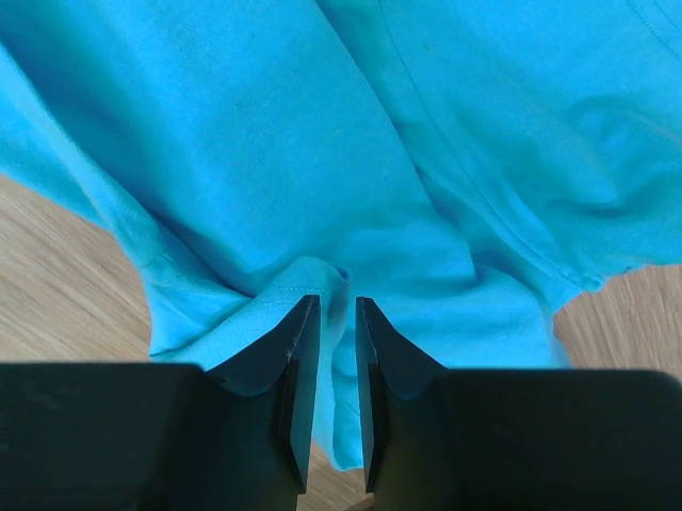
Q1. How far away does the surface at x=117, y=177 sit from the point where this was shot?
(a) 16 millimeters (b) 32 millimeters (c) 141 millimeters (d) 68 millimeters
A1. c

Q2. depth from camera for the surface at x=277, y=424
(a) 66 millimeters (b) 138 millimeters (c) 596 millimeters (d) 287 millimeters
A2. a

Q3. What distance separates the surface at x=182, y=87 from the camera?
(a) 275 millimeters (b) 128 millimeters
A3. b

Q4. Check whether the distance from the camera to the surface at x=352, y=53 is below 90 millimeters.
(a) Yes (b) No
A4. b

